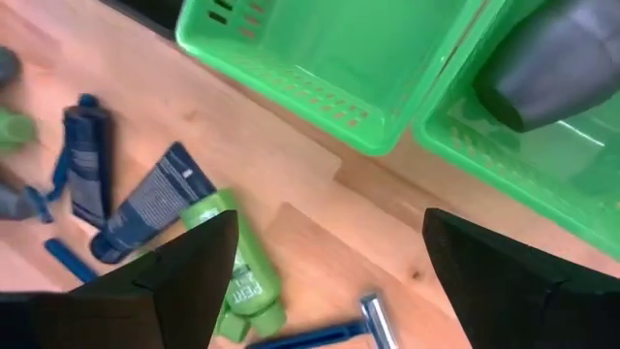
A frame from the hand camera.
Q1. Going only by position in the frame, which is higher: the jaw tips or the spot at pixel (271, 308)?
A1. The jaw tips.

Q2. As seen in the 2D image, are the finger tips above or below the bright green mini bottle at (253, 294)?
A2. Above.

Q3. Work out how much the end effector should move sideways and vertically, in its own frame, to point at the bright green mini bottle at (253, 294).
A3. 4.5 cm left, 8.5 cm down.

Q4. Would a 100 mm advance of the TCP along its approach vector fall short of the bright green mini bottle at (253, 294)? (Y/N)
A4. N.

